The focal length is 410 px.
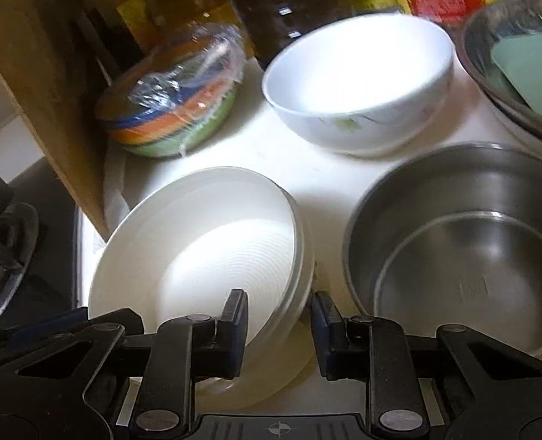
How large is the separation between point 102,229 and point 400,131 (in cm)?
23.6

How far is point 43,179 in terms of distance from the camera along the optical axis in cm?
45.3

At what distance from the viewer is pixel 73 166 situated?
11.63 inches

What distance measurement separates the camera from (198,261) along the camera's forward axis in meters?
0.201

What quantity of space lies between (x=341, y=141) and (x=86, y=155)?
22.9 centimetres

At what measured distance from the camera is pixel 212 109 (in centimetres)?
32.9

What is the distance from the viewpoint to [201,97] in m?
0.314

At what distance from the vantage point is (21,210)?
412mm

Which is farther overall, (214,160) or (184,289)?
(214,160)

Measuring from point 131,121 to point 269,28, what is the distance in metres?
0.149

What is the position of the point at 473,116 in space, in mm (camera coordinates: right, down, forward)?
(142, -71, 260)

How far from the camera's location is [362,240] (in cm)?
18.3

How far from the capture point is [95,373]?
0.069 meters

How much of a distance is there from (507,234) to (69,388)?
8.11 inches

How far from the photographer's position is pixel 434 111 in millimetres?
222

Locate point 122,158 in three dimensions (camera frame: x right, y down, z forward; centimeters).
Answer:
(-14.5, -5.9, 38.3)

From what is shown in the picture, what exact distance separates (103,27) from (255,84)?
19.6cm

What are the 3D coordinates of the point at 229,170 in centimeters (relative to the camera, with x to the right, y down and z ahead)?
(-1.9, -2.3, 18.9)

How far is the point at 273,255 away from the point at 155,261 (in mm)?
63

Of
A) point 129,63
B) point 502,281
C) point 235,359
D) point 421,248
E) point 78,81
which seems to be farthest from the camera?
point 129,63

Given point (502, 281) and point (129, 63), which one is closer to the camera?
point (502, 281)

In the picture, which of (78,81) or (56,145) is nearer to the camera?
(56,145)

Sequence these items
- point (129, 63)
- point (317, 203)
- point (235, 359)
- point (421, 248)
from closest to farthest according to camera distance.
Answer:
point (235, 359) < point (421, 248) < point (317, 203) < point (129, 63)
